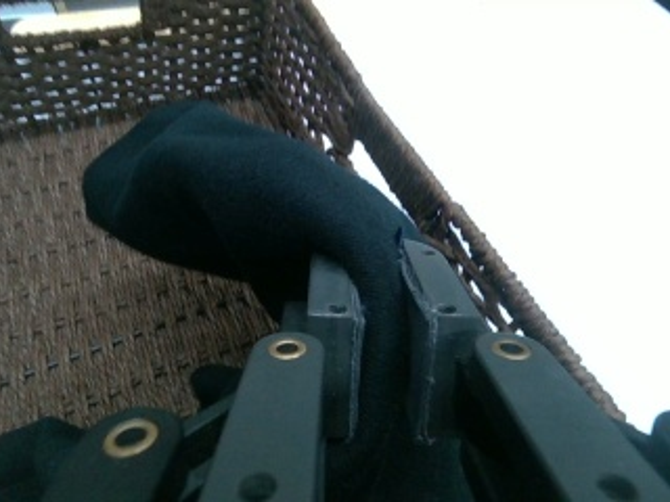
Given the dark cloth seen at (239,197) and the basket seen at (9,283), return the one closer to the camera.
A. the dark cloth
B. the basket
A
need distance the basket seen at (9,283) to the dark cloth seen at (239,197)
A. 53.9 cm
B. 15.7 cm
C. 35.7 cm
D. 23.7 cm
D
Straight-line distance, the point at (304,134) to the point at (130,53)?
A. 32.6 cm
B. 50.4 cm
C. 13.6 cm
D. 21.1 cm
C
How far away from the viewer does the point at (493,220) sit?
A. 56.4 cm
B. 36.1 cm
B
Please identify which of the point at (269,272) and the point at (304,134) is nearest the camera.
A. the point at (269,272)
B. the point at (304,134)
A
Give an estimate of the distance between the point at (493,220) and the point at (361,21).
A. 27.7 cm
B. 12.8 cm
A
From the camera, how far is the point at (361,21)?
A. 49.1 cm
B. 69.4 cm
A
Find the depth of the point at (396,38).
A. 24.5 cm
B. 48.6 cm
B
